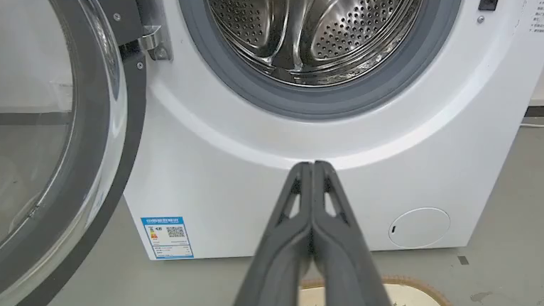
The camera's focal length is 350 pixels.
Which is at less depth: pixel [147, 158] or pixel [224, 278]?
pixel [147, 158]
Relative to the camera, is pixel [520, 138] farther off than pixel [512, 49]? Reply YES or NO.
YES
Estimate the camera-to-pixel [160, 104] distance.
47.5 cm
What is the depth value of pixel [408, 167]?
51.6 cm
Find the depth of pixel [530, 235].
67.3 cm
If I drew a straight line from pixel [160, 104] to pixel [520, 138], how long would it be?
101.6 cm
